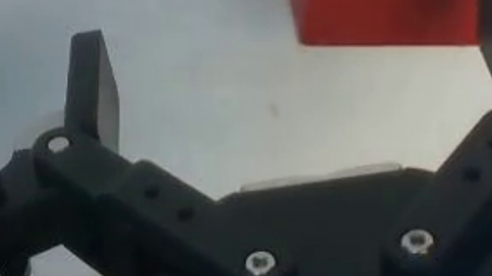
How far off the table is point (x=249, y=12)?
Around 0 millimeters.
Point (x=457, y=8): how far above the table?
Around 56 millimeters.
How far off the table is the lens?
Around 273 millimeters.
